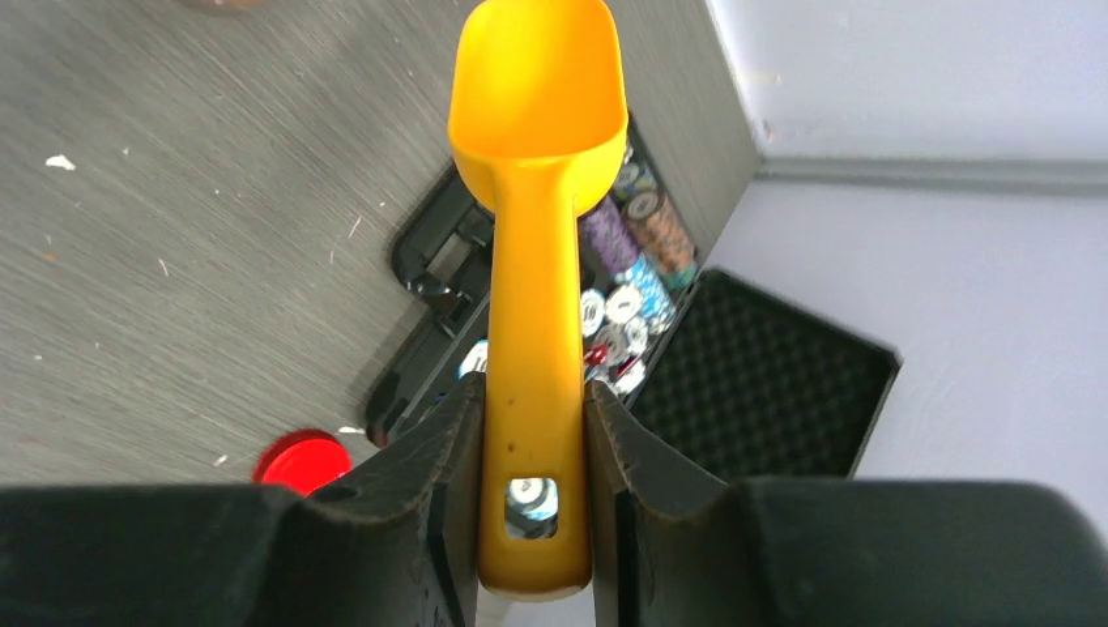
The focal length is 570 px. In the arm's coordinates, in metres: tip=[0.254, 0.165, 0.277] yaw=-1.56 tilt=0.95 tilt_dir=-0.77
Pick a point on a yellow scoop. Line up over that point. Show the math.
Yellow scoop: at (536, 124)
Spot straight below the gripper: (227, 271)
Error right in the picture ≈ 0.028 m
Error up in the picture ≈ 0.069 m
Picture right, in the arm's axes = (cos(yaw), sin(yaw)) = (cos(-1.56), sin(-1.56)) = (0.011, -1.000)
Picture up, in the arm's axes = (-sin(yaw), cos(yaw)) = (1.000, 0.011)
Move = error right × picture right + error up × picture up = 0.028 × (0.011, -1.000) + 0.069 × (1.000, 0.011) = (0.069, -0.027) m
Goal = tip + move = (0.254, 0.165) + (0.069, -0.027) = (0.323, 0.138) m
Distance to move = √(0.069² + (-0.027)²) = 0.074 m
Lined up to begin with (within 0.02 m)? 0.074 ≥ 0.02, so no
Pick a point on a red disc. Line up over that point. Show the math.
Red disc: at (306, 460)
Spot straight below the gripper: (227, 271)
Error right in the picture ≈ 0.029 m
Error up in the picture ≈ -0.131 m
Picture right, in the arm's axes = (cos(yaw), sin(yaw)) = (cos(-1.56), sin(-1.56)) = (0.011, -1.000)
Picture up, in the arm's axes = (-sin(yaw), cos(yaw)) = (1.000, 0.011)
Move = error right × picture right + error up × picture up = 0.029 × (0.011, -1.000) + (-0.131) × (1.000, 0.011) = (-0.131, -0.030) m
Goal = tip + move = (0.254, 0.165) + (-0.131, -0.030) = (0.123, 0.135) m
Distance to move = √((-0.131)² + (-0.030)²) = 0.134 m
Lined up to begin with (within 0.02 m)? 0.134 ≥ 0.02, so no
